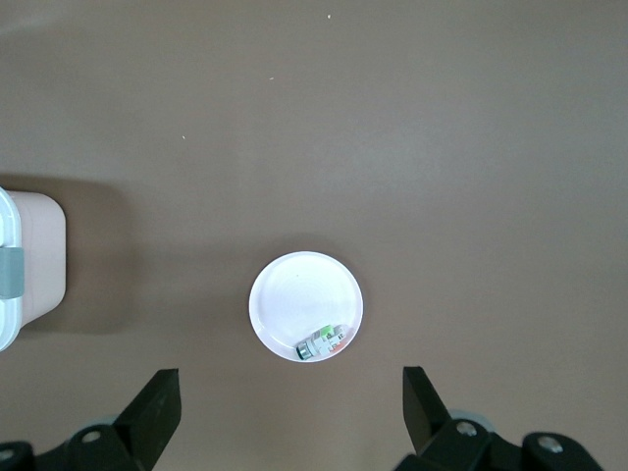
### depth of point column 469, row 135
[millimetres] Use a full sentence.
The camera is separated from point column 469, row 135 by 601 millimetres.

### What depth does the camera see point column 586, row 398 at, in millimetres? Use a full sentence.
The distance between the lens and point column 586, row 398 is 642 millimetres.

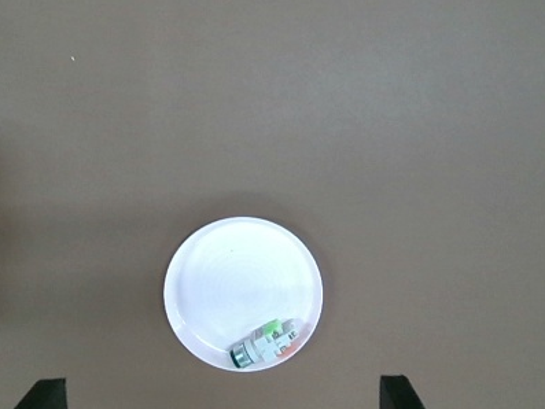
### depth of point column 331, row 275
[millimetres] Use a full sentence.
The camera is separated from point column 331, row 275 by 635 millimetres.

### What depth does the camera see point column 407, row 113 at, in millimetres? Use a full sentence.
The distance between the lens and point column 407, row 113 is 615 millimetres.

